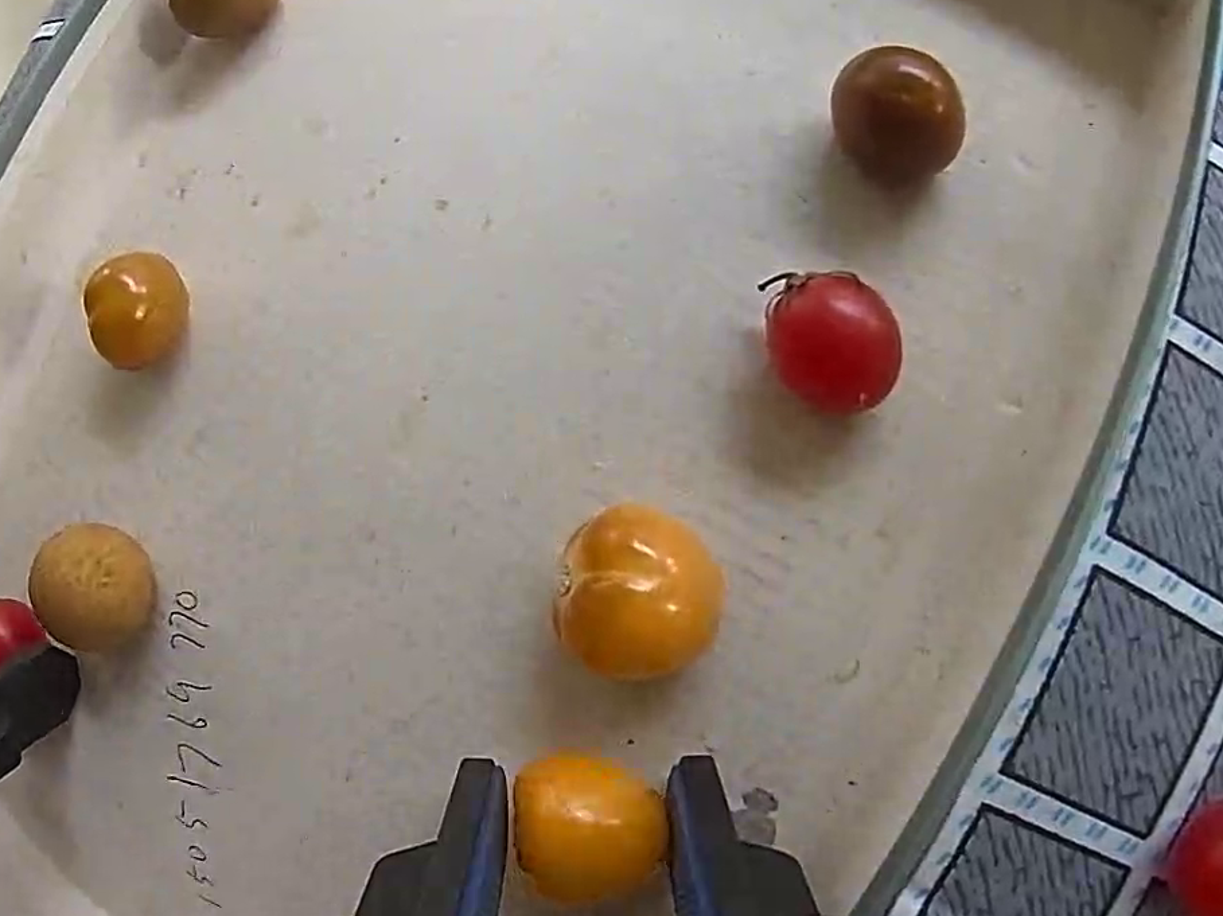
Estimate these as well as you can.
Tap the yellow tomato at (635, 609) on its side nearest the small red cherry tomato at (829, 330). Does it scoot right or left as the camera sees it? Left
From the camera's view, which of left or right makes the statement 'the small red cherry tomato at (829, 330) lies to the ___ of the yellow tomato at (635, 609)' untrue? Left
